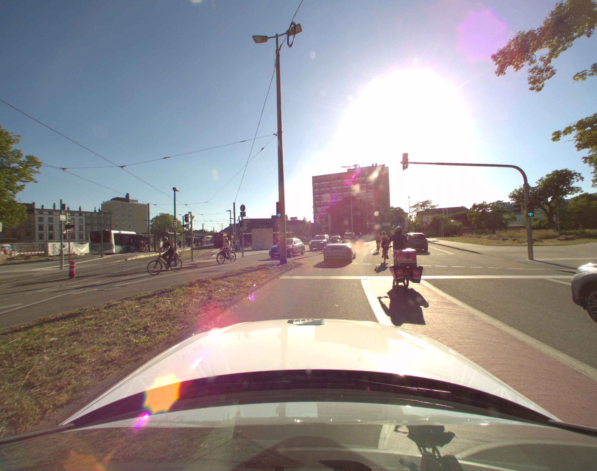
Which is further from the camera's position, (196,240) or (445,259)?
(196,240)

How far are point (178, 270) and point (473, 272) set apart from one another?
13.6 meters

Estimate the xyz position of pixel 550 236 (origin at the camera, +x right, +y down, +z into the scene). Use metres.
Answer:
(32.84, 0.28, 29.59)

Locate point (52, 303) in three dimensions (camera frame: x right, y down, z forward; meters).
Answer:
(-6.71, 1.84, 5.99)

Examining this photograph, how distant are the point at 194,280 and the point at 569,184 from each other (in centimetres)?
5495

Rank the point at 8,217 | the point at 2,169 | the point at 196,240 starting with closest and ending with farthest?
the point at 8,217 → the point at 2,169 → the point at 196,240

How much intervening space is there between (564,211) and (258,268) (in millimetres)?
102724

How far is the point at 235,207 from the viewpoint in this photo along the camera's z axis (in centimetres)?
3421

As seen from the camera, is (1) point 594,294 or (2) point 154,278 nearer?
(1) point 594,294

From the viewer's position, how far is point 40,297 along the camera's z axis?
6.67m

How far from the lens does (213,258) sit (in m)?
18.5

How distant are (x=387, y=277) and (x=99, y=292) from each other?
375 inches

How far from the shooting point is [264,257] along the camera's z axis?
18.9 metres

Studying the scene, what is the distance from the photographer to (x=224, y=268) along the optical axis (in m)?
11.4

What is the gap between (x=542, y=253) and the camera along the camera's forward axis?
1449 cm

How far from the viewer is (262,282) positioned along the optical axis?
6.94 metres

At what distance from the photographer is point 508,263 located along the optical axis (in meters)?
11.4

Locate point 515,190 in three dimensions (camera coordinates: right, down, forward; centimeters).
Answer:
(4046, -818, 4252)

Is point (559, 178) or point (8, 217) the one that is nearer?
point (8, 217)

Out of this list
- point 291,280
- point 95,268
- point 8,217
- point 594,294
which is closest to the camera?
point 594,294

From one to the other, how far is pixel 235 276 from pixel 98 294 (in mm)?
3935

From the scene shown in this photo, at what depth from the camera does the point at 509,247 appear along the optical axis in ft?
63.3

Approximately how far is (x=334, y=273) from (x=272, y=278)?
8.90 feet
